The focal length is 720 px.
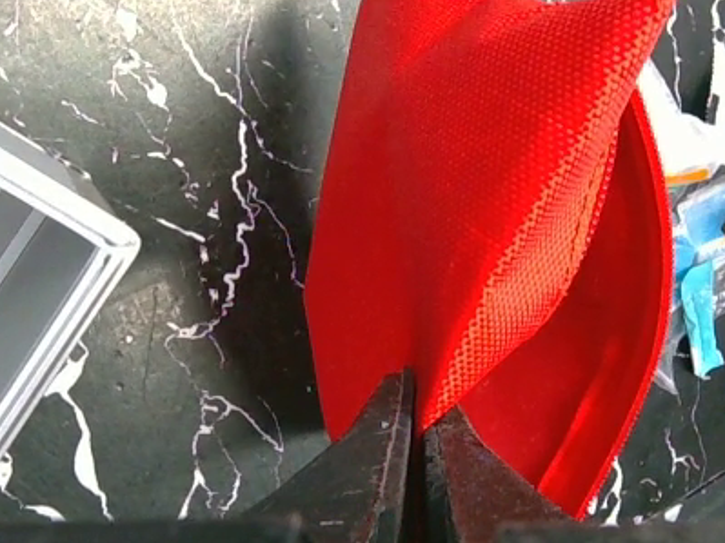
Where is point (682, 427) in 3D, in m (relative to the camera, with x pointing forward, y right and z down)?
(0.380, 0.179, 0.087)

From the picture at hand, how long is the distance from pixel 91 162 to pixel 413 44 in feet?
0.427

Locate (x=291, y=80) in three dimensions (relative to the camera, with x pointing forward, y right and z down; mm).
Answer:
(252, -24, -66)

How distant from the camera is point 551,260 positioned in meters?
0.112

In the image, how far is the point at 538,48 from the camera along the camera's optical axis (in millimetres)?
109

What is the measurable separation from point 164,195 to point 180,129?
0.87 inches

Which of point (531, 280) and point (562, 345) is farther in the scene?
point (562, 345)

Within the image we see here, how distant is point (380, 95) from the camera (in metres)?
0.149

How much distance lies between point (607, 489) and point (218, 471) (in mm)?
210

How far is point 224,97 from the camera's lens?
9.61 inches

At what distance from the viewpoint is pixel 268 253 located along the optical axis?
0.859 feet

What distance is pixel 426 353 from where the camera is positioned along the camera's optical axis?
11.8 cm

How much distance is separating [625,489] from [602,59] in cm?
32.7

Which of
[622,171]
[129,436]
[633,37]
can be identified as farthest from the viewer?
[129,436]

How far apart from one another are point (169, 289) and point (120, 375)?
3.4 centimetres

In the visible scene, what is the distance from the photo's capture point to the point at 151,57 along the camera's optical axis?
0.764 ft

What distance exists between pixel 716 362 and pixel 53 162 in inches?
13.18

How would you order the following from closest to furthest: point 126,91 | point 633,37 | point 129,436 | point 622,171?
point 633,37 < point 622,171 < point 126,91 < point 129,436

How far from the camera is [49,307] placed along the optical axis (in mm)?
133

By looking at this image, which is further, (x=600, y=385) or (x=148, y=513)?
(x=148, y=513)

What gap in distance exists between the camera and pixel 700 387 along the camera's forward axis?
379 mm

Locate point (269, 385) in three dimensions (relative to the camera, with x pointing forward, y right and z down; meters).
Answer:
(0.273, -0.035, 0.044)

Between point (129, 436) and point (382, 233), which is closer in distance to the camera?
point (382, 233)
